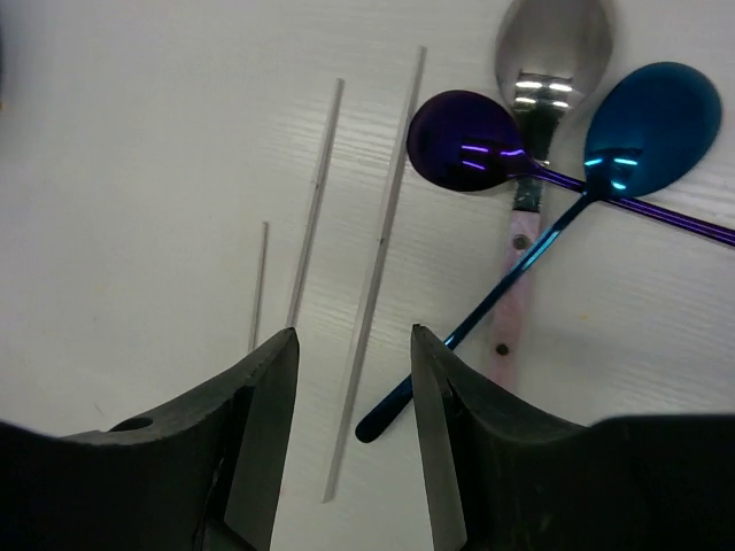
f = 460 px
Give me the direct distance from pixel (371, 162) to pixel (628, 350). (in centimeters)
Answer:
13.6 cm.
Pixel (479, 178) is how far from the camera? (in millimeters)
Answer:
183 mm.
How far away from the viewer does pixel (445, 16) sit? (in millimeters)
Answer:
190 mm.
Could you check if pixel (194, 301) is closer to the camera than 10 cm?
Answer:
No.
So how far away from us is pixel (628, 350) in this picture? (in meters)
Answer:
0.180 m.
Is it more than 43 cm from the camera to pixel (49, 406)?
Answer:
No.
